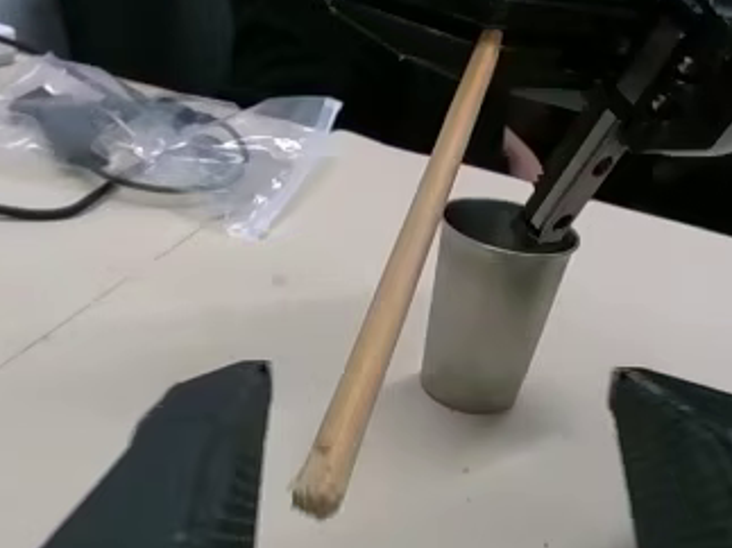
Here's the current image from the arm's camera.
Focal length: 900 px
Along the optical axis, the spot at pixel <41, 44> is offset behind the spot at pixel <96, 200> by 319 mm.
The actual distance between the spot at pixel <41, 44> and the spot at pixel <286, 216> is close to 434 mm.
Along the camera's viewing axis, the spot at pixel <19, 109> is 671 mm out.
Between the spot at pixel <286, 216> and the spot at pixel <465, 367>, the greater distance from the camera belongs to the spot at pixel <286, 216>.
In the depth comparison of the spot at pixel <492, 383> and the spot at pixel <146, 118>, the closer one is the spot at pixel <492, 383>.
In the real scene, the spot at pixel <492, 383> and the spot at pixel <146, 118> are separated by 364 mm, point to point.
